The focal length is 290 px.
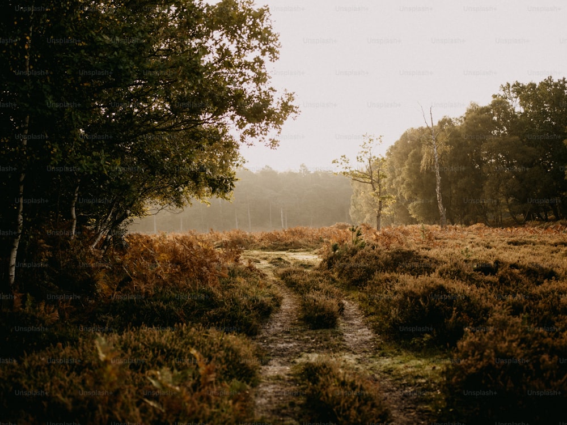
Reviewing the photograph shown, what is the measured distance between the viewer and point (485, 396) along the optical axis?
3723mm

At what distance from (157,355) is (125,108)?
5.58 metres

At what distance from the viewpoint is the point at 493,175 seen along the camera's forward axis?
3012cm

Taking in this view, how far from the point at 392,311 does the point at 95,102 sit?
26.5 feet

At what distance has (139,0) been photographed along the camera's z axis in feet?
22.6

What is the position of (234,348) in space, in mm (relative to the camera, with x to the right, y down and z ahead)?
(-831, 2309, 4891)

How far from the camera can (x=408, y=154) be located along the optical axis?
37.6 m

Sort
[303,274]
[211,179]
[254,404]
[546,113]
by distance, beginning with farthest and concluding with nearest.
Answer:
[546,113]
[303,274]
[211,179]
[254,404]

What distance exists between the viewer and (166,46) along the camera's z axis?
7648 millimetres

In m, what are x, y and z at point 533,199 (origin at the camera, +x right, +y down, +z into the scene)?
(24.69, -1.31, 28.48)

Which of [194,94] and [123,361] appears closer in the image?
[123,361]

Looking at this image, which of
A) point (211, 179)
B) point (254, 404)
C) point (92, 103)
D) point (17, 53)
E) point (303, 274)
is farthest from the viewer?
point (303, 274)

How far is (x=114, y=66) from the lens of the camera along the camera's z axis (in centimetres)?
526

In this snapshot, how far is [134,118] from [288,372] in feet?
21.2

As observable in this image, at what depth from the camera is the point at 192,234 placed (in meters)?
20.9

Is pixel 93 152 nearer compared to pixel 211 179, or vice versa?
pixel 93 152

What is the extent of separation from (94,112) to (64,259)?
12.1ft

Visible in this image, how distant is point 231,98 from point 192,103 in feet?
3.35

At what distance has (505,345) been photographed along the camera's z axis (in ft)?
13.7

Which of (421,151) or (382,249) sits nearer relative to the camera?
(382,249)

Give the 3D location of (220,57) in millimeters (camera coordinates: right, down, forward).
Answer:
(-1653, -4090, 7617)

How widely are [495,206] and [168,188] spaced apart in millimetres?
33873

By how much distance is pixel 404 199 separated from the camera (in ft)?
134
